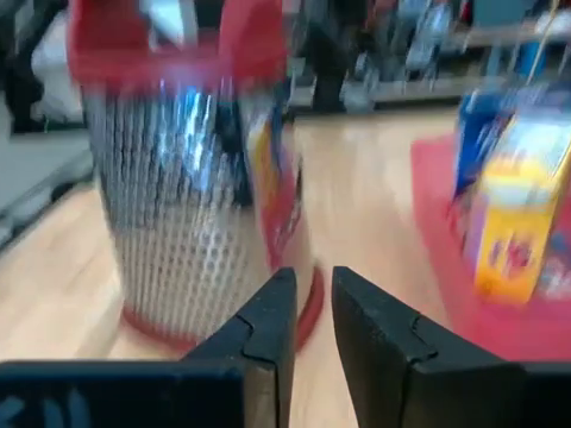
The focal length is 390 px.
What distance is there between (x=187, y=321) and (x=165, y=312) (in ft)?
0.06

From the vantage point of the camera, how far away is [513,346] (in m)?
0.21

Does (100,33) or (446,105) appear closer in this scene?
(100,33)

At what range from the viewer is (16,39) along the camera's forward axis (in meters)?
0.70

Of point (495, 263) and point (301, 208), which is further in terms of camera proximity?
point (301, 208)

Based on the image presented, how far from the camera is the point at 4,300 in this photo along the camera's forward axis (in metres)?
0.33

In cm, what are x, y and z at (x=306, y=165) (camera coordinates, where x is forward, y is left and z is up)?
(52.1, -2.7, 6.5)

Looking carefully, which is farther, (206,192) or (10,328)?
(10,328)

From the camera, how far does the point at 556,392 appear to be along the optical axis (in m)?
0.04

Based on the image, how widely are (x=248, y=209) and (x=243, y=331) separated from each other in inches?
6.48

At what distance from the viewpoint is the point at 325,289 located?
1.020 feet

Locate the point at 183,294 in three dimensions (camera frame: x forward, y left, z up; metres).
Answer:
(0.257, 0.069, -0.054)

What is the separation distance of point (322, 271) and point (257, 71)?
18.2 centimetres

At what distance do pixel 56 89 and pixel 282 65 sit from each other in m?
0.75

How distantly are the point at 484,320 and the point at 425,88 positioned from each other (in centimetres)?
63.6

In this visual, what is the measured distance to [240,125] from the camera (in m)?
0.21

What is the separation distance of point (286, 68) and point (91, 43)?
0.11m

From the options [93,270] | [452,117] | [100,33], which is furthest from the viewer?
[452,117]

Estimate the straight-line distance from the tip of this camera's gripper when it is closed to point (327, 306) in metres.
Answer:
0.19

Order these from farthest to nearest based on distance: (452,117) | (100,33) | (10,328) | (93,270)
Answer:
(452,117) → (93,270) → (10,328) → (100,33)

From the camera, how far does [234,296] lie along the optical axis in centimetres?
25.2

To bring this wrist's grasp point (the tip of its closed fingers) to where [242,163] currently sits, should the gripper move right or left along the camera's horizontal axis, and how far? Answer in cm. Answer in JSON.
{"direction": "left", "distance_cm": 3.2}

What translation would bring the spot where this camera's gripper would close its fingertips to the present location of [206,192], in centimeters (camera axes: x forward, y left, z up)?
(11.5, 5.4, 3.2)

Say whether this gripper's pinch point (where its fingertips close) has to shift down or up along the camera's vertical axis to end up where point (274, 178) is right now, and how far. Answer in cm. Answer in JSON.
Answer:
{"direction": "up", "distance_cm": 4.1}

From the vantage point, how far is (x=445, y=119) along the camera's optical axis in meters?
0.64

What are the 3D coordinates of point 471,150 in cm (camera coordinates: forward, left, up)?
(32.7, -15.6, 5.3)

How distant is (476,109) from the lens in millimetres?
311
